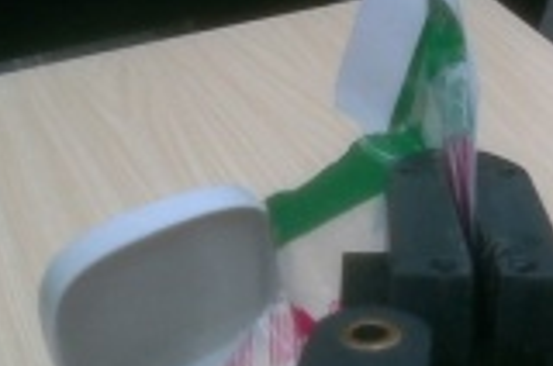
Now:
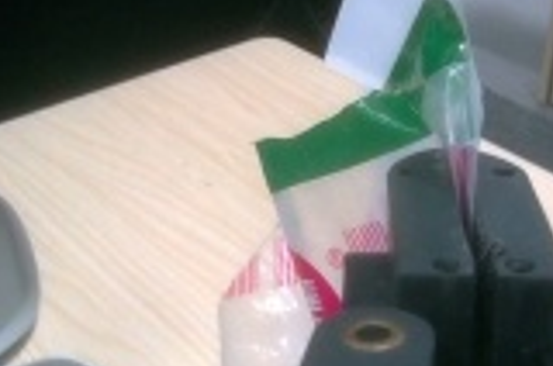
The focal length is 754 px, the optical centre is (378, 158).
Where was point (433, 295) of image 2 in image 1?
on the gripper
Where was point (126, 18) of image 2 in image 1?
out of view
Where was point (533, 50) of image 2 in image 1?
out of view
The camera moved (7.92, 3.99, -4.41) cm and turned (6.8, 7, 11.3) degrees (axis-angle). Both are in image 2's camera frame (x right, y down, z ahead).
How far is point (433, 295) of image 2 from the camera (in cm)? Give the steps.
In image 1: it moves with the camera, so can't triangulate
Estimated depth ≈ 7.8 cm
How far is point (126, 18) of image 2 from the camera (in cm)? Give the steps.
In image 1: out of view, so can't triangulate
Estimated depth ≈ 116.7 cm
